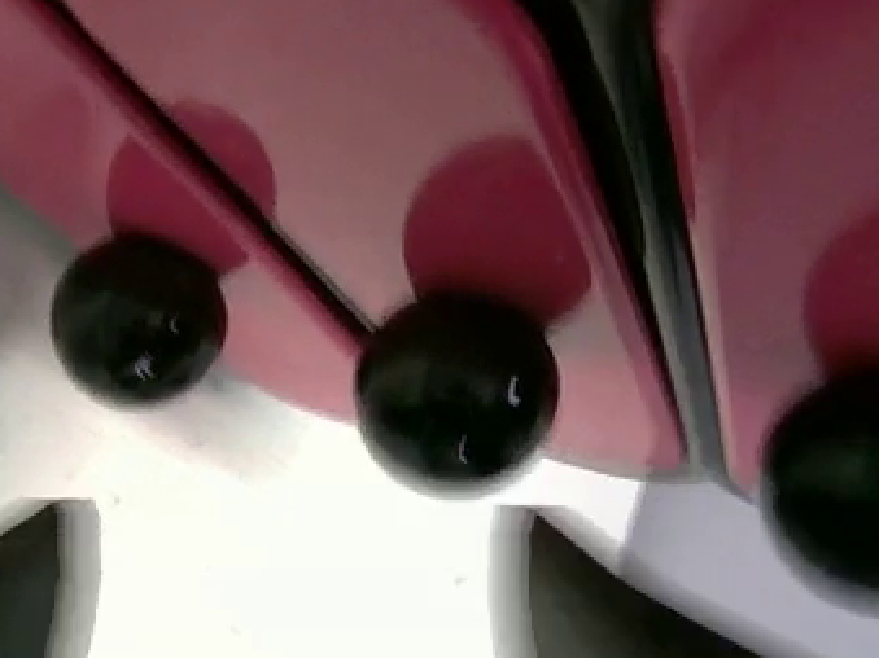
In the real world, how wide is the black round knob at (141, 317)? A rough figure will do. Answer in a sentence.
Width-wise, the black round knob at (141, 317) comes in at 3cm.
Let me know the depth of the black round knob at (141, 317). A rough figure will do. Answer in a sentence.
The photo places the black round knob at (141, 317) at a depth of 17cm.
